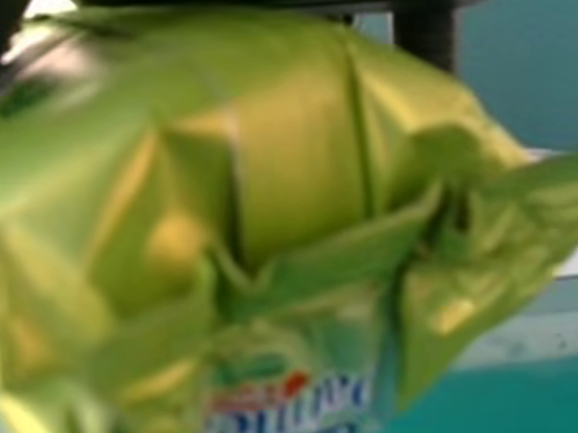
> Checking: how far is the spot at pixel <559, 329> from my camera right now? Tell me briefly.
The depth of the spot at pixel <559, 329> is 0.382m.
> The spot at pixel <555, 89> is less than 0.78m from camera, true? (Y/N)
Y
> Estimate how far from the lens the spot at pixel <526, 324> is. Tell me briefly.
The spot at pixel <526, 324> appears at a camera distance of 0.392m.
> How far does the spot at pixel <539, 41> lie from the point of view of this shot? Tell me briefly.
Relative to the camera, the spot at pixel <539, 41> sits at a depth of 0.544m.
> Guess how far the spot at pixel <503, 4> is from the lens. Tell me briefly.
The camera sees the spot at pixel <503, 4> at a depth of 0.542m.
